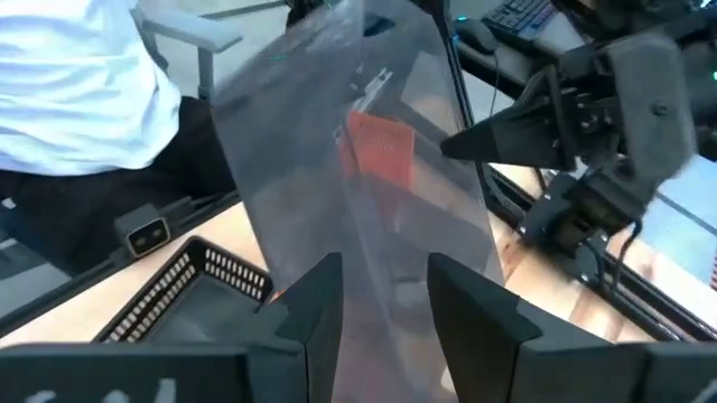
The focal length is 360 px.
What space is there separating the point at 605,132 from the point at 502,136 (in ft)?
0.17

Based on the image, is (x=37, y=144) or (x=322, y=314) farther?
(x=37, y=144)

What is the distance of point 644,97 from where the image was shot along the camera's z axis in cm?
16.0

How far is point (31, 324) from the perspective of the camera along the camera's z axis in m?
0.36

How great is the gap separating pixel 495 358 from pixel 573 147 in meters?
0.18

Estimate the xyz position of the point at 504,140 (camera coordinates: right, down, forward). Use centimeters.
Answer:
(9.1, -3.9, 22.1)

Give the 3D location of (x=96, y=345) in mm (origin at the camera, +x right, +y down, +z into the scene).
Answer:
(-25, 14, 35)

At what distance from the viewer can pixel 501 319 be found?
0.213 ft

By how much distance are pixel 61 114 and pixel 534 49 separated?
0.92m

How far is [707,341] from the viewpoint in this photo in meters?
0.51

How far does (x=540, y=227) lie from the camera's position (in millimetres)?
559

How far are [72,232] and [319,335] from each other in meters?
0.66

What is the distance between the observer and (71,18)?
492mm

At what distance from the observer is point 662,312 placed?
524 mm

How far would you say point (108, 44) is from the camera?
1.808ft

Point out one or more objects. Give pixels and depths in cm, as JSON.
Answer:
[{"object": "white shirt", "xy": [78, 78], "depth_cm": 53.7}]

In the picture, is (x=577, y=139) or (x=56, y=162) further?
(x=56, y=162)
